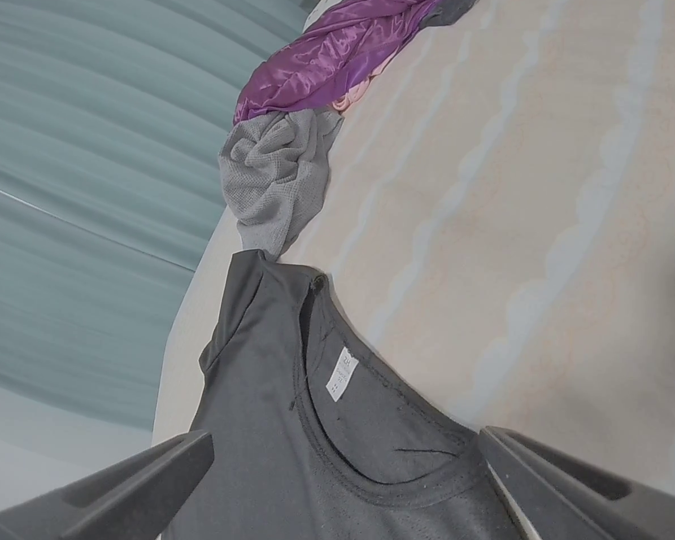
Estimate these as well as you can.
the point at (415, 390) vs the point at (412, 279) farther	the point at (412, 279)
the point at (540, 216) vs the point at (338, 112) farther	the point at (338, 112)
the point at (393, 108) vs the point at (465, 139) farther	the point at (393, 108)
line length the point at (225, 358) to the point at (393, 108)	35.8 cm
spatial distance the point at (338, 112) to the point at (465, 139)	28.2 cm
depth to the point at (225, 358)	36.0 cm
